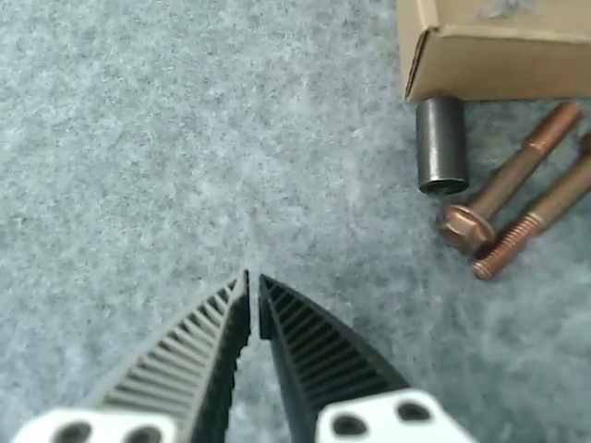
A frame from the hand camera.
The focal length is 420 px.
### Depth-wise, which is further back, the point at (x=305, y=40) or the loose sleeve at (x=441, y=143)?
the point at (x=305, y=40)

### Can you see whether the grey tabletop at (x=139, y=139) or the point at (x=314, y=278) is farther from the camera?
the grey tabletop at (x=139, y=139)

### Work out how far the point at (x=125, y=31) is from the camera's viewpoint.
19.6 centimetres

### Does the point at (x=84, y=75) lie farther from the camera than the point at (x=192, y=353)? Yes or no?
yes

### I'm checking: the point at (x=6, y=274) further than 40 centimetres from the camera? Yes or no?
no

